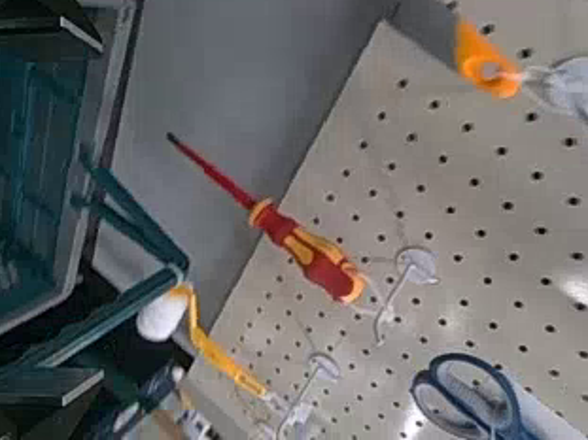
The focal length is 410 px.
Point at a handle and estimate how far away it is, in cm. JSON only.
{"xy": [328, 270], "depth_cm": 29.0}
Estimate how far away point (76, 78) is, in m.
0.28
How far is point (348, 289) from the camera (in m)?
0.29
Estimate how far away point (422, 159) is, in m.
0.32
